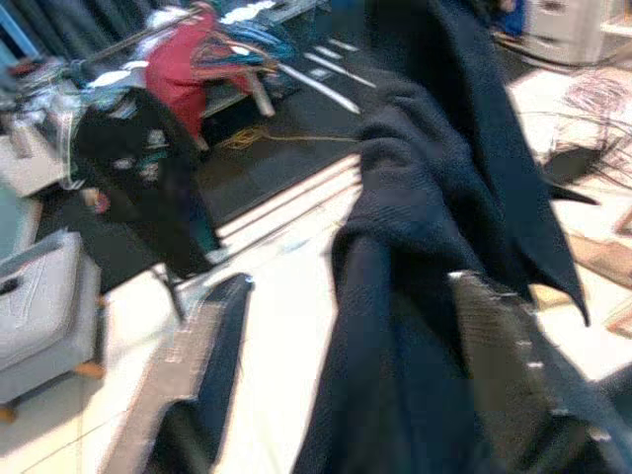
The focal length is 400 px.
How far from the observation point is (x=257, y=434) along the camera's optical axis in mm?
978

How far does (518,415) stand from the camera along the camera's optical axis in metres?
0.073

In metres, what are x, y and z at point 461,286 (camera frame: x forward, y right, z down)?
(0.106, 0.038, 0.014)

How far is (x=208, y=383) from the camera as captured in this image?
0.072 m

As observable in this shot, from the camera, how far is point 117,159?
101.6 centimetres

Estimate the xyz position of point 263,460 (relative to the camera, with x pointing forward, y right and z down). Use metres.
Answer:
(0.939, -0.134, 0.536)

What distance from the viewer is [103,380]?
1.156 m

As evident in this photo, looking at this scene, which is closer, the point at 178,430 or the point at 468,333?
the point at 178,430

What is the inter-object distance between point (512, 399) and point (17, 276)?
1.388 m

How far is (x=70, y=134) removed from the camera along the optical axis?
3.057ft

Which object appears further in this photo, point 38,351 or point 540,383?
point 38,351

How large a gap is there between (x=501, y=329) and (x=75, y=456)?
1.286m

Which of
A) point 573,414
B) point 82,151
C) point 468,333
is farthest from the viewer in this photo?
point 82,151

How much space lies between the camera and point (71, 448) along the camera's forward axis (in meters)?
1.042

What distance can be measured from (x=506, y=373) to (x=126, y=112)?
118.3 centimetres

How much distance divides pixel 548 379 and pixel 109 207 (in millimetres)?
1086

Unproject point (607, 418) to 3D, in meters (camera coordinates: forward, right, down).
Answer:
(0.063, 0.046, 0.029)

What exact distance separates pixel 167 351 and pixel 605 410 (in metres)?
0.076

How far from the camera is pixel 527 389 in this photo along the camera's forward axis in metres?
0.071

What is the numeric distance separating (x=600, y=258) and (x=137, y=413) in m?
1.277

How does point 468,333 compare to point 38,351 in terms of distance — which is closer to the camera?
point 468,333

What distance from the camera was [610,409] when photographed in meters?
0.066

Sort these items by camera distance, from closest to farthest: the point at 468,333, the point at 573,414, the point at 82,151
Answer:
the point at 573,414 < the point at 468,333 < the point at 82,151
